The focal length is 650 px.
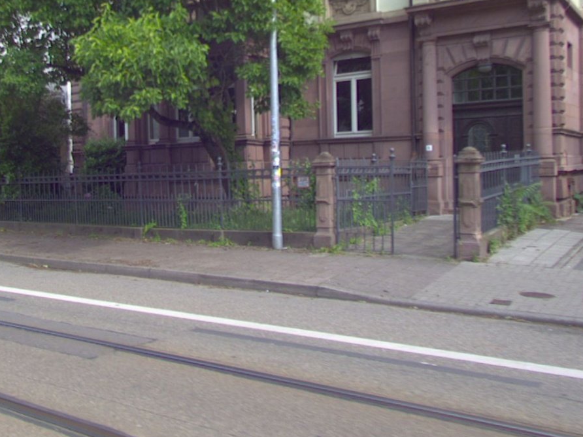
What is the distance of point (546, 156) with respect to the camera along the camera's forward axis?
15.3 metres

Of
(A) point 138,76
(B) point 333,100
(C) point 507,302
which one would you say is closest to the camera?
(C) point 507,302

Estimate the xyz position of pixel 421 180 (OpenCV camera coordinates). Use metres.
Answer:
(3.06, -0.92, 16.44)

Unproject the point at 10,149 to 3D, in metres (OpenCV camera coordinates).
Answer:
(-7.31, -1.73, 16.03)

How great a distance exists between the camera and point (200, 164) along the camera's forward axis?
58.7 ft

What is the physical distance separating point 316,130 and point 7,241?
8.73 m

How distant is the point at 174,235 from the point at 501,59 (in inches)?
336

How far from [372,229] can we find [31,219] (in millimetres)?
9254

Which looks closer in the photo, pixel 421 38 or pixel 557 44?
pixel 557 44

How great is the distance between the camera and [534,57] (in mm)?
15347

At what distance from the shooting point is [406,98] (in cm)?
1712

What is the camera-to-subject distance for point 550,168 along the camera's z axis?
1526 centimetres

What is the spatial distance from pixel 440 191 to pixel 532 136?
2.31 meters

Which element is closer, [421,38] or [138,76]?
[138,76]

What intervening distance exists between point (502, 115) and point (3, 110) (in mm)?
11715

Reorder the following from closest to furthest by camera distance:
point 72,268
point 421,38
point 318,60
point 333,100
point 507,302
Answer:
point 507,302 < point 72,268 < point 318,60 < point 421,38 < point 333,100

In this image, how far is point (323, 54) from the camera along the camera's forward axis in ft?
40.9

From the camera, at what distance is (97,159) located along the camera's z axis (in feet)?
64.6

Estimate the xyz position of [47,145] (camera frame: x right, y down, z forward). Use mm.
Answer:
(-6612, -1906, 16881)

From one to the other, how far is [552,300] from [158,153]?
1259 cm

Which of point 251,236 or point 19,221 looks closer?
point 251,236

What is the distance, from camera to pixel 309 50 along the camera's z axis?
1227 cm

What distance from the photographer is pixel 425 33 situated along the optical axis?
53.6 feet
